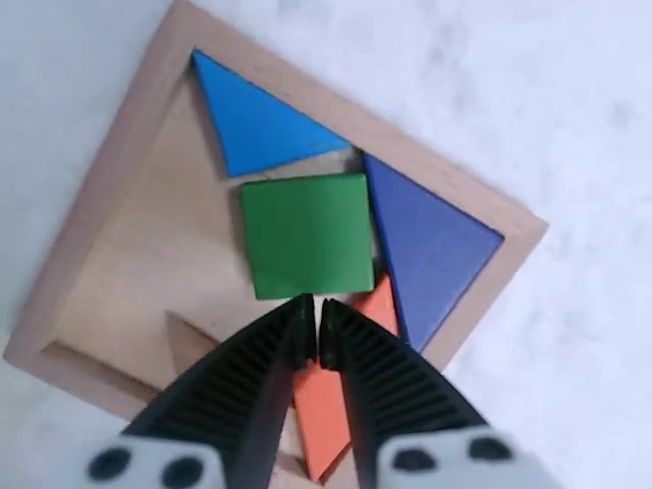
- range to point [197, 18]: 11.9 centimeters
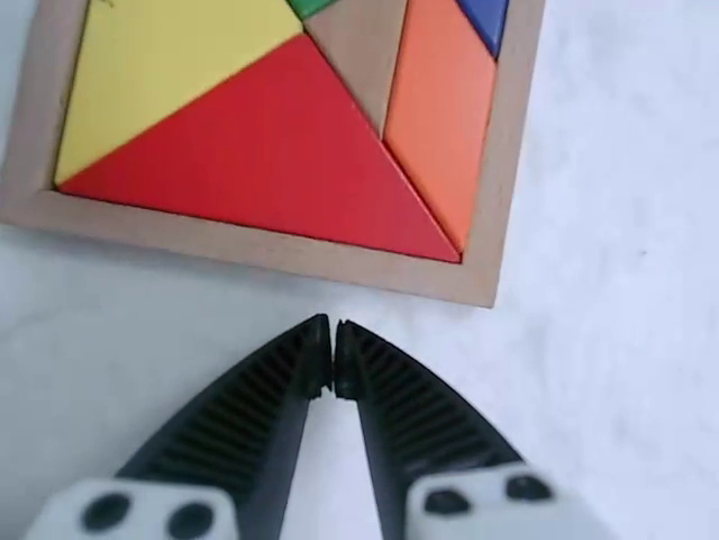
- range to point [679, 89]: 13.6 centimeters
